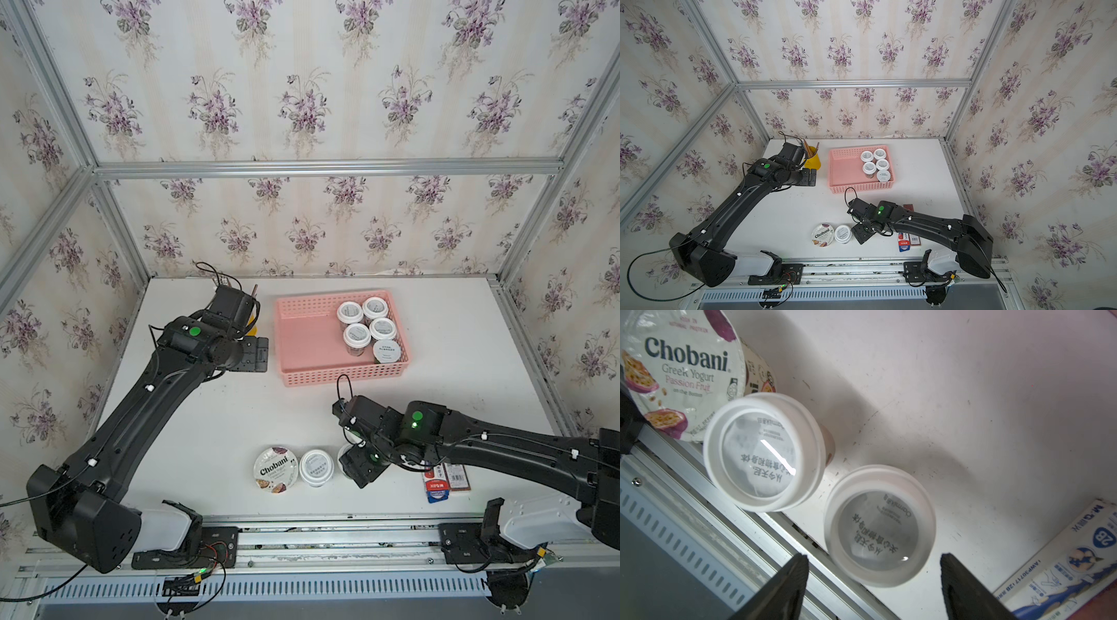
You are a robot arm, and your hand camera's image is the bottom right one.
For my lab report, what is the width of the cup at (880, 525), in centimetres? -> About 6.6 centimetres across.
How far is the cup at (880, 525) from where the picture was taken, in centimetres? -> Maybe 10.8 centimetres.
